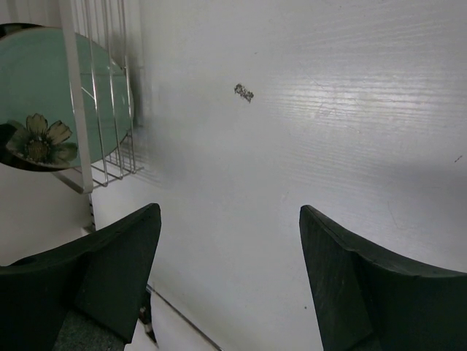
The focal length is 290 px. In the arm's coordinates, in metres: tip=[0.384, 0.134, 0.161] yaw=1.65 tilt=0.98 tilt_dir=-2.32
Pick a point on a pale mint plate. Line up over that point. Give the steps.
Pale mint plate: at (34, 83)
Where the gripper would land: (349, 171)
Error right in the image ≈ -0.407 m
Error up in the image ≈ 0.089 m
Image right, in the arm's axes = (cos(yaw), sin(yaw)) = (cos(1.65), sin(1.65)) = (-0.079, 0.997)
Image up, in the arm's axes = (-sin(yaw), cos(yaw)) = (-0.997, -0.079)
Move = error right · image right + error up · image up = -0.407 · (-0.079, 0.997) + 0.089 · (-0.997, -0.079) = (-0.057, -0.413) m
New position = tip + move = (0.384, 0.134) + (-0.057, -0.413) = (0.327, -0.279) m
Distance to move = √((-0.057)² + (-0.413)²) = 0.417 m
Already lined up (within 0.02 m)? 0.417 ≥ 0.02, so no
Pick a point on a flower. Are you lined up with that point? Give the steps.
Flower: at (38, 142)
Where the gripper would land: (349, 171)
Error right in the image ≈ -0.407 m
Error up in the image ≈ 0.004 m
Image right, in the arm's axes = (cos(yaw), sin(yaw)) = (cos(1.65), sin(1.65)) = (-0.079, 0.997)
Image up, in the arm's axes = (-sin(yaw), cos(yaw)) = (-0.997, -0.079)
Move = error right · image right + error up · image up = -0.407 · (-0.079, 0.997) + 0.004 · (-0.997, -0.079) = (0.028, -0.406) m
New position = tip + move = (0.384, 0.134) + (0.028, -0.406) = (0.412, -0.272) m
Distance to move = √(0.028² + (-0.406)²) = 0.407 m
Lined up (within 0.02 m)? 0.407 ≥ 0.02, so no
